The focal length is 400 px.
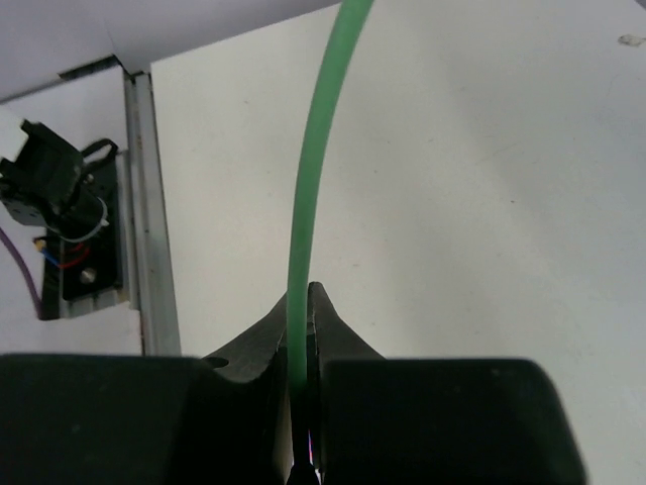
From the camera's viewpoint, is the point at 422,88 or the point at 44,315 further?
the point at 422,88

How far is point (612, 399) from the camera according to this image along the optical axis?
34.1 centimetres

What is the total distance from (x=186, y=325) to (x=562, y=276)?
0.395m

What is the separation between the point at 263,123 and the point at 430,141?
0.225 meters

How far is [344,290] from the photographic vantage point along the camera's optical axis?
0.421m

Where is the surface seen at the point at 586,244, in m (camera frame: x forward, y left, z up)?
(0.405, -0.273, 0.005)

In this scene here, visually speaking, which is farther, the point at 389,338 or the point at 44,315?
the point at 44,315

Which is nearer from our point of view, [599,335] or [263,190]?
[599,335]

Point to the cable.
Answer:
(318, 152)

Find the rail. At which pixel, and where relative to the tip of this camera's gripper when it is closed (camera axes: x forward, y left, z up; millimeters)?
[151, 232], offset (346, 209, 36)

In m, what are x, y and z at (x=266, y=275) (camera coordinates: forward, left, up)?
(0.441, 0.063, -0.030)

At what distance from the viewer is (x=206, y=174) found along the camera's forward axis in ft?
1.700

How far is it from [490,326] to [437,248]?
9.7 cm

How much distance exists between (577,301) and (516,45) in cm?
37.1

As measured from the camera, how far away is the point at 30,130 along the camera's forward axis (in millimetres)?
382

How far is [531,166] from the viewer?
45.6cm

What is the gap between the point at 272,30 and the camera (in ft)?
2.081

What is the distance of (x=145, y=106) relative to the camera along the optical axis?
0.609 meters

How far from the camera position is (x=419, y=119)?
50.9cm
